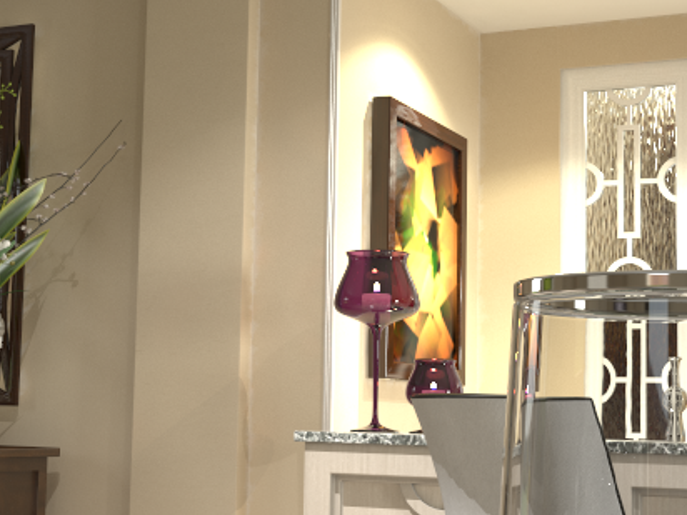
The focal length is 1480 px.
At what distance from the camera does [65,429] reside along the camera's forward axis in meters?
3.66

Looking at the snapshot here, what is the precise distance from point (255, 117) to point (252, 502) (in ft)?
2.99

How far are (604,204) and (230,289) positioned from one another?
135 centimetres

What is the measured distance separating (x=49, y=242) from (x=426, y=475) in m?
1.37

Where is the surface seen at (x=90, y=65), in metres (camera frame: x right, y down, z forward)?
(-0.65, -0.49, 3.75)

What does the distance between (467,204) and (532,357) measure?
3342 millimetres

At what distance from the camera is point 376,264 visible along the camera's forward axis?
122 inches

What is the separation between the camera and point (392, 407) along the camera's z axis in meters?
3.75

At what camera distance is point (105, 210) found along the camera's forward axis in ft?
12.1

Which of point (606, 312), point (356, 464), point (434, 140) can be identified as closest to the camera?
point (606, 312)

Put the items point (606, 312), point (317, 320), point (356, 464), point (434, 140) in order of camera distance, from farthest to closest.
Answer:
point (434, 140) > point (317, 320) > point (356, 464) > point (606, 312)

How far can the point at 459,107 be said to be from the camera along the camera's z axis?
14.1 feet

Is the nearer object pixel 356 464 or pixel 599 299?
pixel 599 299

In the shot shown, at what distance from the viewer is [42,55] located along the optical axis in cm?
381

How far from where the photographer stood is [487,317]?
439 centimetres

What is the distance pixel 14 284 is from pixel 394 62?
3.71 ft

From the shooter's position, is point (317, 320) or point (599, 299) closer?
point (599, 299)

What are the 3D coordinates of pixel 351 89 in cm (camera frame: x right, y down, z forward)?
(2, -40, 356)

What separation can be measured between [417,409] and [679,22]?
2363 millimetres

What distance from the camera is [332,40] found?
11.4 ft

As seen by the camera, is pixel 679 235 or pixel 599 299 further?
pixel 679 235

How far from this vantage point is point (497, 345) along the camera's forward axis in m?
4.37

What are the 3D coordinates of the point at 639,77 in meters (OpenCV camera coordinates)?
(0.84, -0.52, 4.31)
